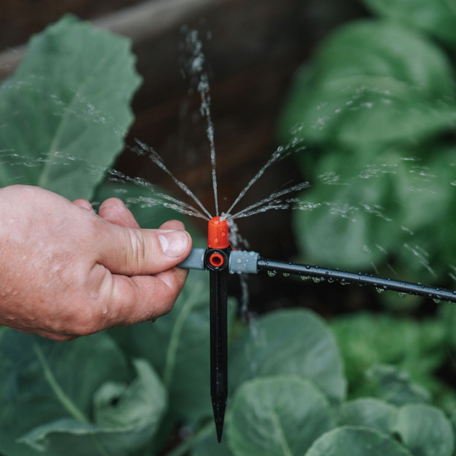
> distance from camera to the orange nozzle cap?
approx. 485 mm
> Distance of the gray hose connector located at (243, 262) from the lens?
approx. 486 mm
> I need to know if the surface at (75, 78) is closer than 300 mm to the camera. Answer yes or no.
no
> please estimate depth for the surface at (110, 80)
approx. 678 mm
